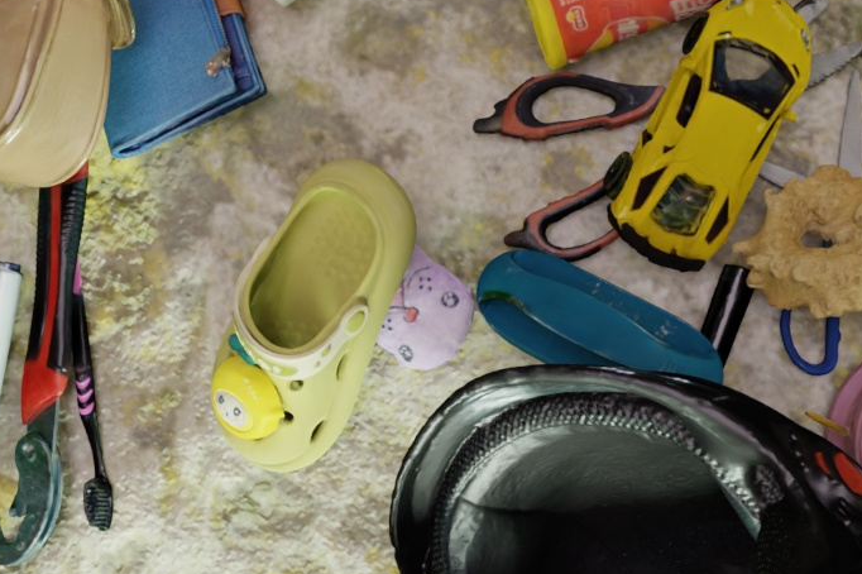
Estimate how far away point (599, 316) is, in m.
0.586
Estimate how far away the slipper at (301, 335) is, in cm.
62.9
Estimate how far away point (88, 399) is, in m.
0.697
